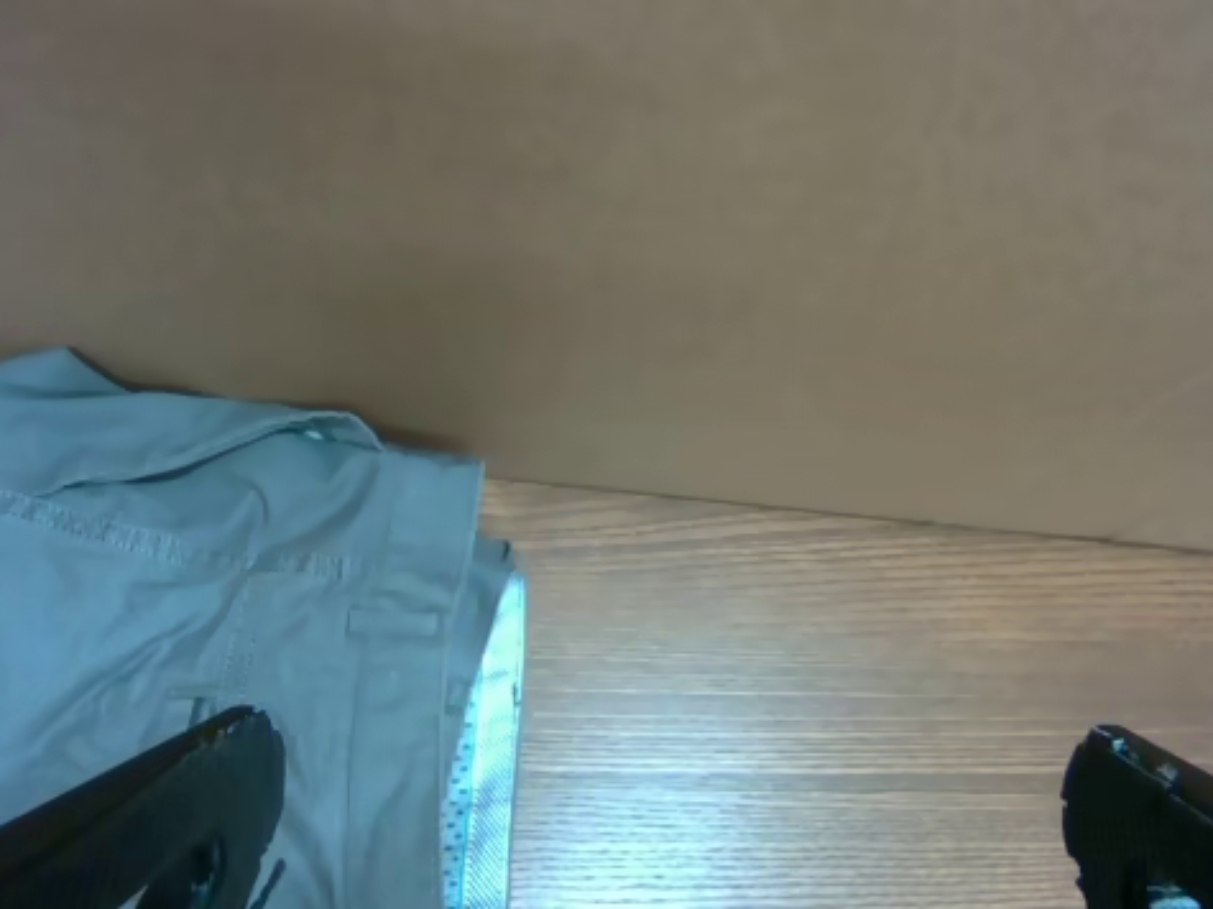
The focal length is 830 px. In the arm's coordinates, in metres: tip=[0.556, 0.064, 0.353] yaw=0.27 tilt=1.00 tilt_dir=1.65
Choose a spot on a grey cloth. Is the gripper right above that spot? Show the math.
Grey cloth: pixel (157, 557)
Spot straight below the gripper: (462, 884)
Error right in the image: about -0.150 m
Error up in the image: about 0.121 m
Image right, in the arm's axes = (cos(yaw), sin(yaw)) = (cos(0.27), sin(0.27)) = (0.964, 0.267)
Image up, in the arm's axes = (-sin(yaw), cos(yaw)) = (-0.267, 0.964)
Move = error right * image right + error up * image up = -0.150 * (0.964, 0.267) + 0.121 * (-0.267, 0.964) = (-0.177, 0.077) m
Target = tip + move = (0.556, 0.064) + (-0.177, 0.077) = (0.379, 0.141) m
Distance to move = sqrt((-0.177)^2 + 0.077^2) = 0.193 m
Lined up (within 0.02 m)? 0.193 >= 0.02, so no
